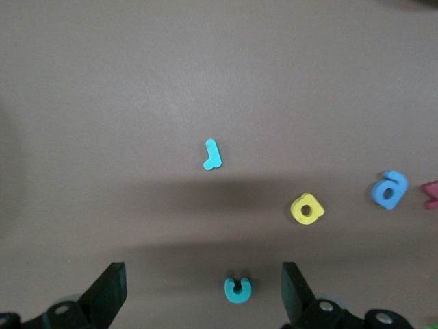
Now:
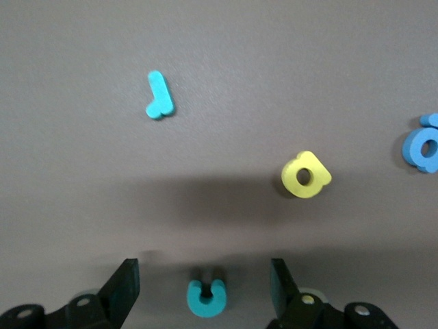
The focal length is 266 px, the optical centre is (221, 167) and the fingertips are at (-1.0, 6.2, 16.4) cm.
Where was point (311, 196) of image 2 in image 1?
[310, 223]
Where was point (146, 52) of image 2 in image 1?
[205, 126]
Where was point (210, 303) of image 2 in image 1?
[240, 293]
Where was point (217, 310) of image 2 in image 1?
[244, 298]
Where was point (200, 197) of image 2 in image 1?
[236, 221]
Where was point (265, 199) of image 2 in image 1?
[279, 224]
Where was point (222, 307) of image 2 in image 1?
[247, 296]
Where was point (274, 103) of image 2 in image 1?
[288, 160]
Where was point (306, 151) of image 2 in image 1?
[308, 194]
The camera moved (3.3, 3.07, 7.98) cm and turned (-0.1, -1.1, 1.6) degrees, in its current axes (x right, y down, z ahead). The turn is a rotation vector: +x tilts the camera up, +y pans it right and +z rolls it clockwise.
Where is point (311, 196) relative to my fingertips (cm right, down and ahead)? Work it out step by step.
In image 1: (310, 223)
Lens distortion: small
With the camera's turn undone = (310, 223) rotated by (0.1, 1.1, -1.6) degrees = (317, 220)
Parallax in y = 220 - 196 = 24 px
Pixels from centre = 220 - 167 = 53 px
Depth = (focal length * move down - pixels from centre * move ahead) / parallax = (266 * 3.07 - 53 * 7.98) / 24 = (816.62 - 422.94) / 24 = 393.68 / 24 = 16.4 cm
Right of the camera = (x - centre x) * depth / focal length = (311 - 221) * 16.4 / 266 = 5.5 cm
Down from the camera = (y - centre y) * depth / focal length = (196 - 167) * 16.4 / 266 = 1.8 cm
Offset = (right, down, depth) - fingertips = (5.5, 1.8, 16.4) - (-1.0, 6.2, 16.4) = (6.5, -4.4, 0.0) cm
Between the fingers? no
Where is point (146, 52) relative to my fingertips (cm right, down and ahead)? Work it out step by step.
In image 1: (205, 126)
Lens distortion: small
With the camera's turn undone = (205, 126) rotated by (0.1, 1.1, -1.6) degrees = (209, 126)
Parallax in y = 126 - 52 = 74 px
Pixels from centre = 126 - 167 = -41 px
Depth = (focal length * move down - pixels from centre * move ahead) / parallax = (266 * 3.07 - (-41) * 7.98) / 74 = (816.62 - (-327.18)) / 74 = 1143.8 / 74 = 15.5 cm
Right of the camera = (x - centre x) * depth / focal length = (146 - 221) * 15.5 / 266 = -4.4 cm
Down from the camera = (y - centre y) * depth / focal length = (52 - 167) * 15.5 / 266 = -6.7 cm
Offset = (right, down, depth) - fingertips = (-4.4, -6.7, 15.5) - (-1.0, 6.2, 16.4) = (-3.4, -12.9, -0.9) cm
Between the fingers? no
